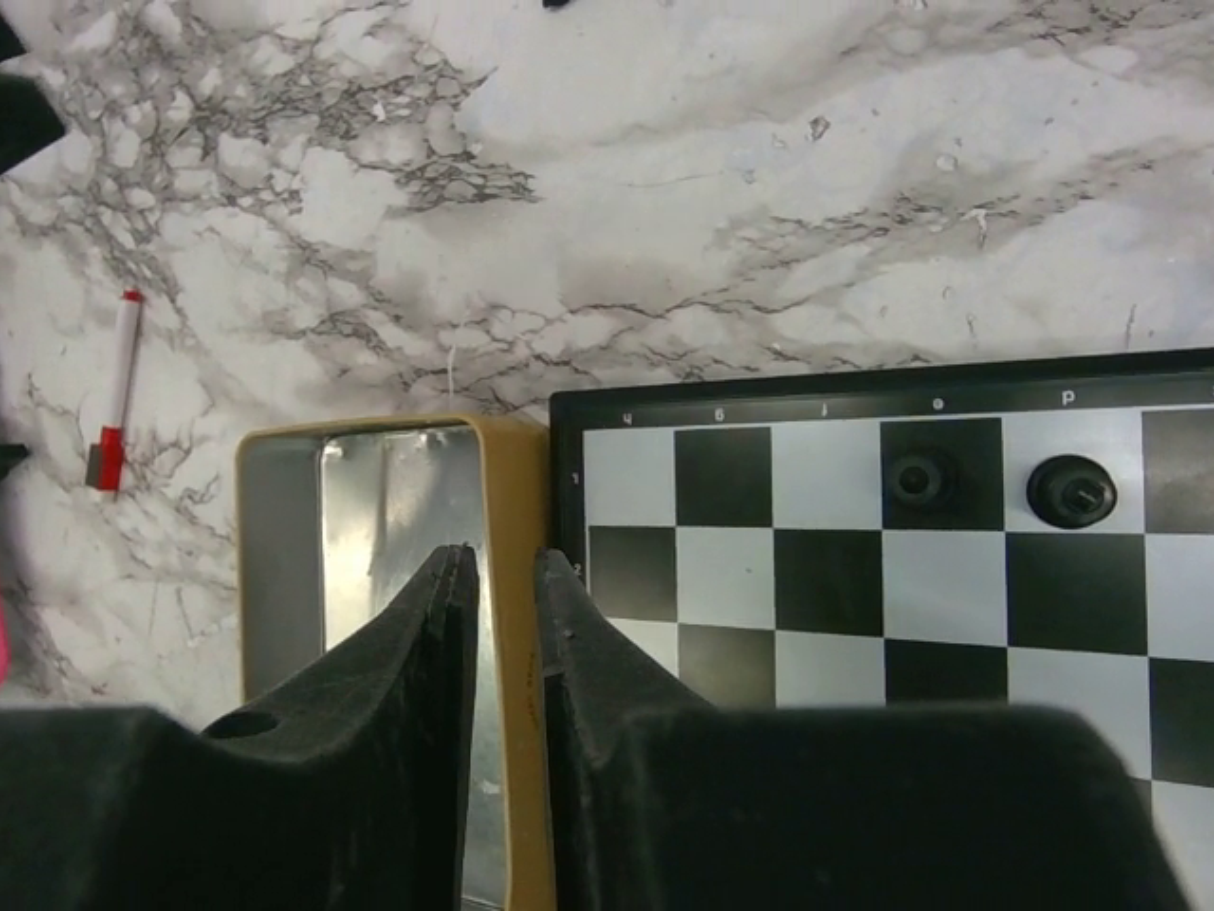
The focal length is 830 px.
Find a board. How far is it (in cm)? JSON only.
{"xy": [803, 593], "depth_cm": 25.1}
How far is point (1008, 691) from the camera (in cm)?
22.5
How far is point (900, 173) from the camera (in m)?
0.254
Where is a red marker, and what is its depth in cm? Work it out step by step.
Position in the image: (105, 460)
Edge pixels: (100, 488), (139, 292)
Span in the image = sqrt((139 - 100)^2 + (488 - 292)^2) = 200 px
Physical span ≈ 10.4 cm
Depth = focal length * physical span / span in the image = 830 * 10.4 / 200 = 43.2 cm
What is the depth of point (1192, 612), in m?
0.205
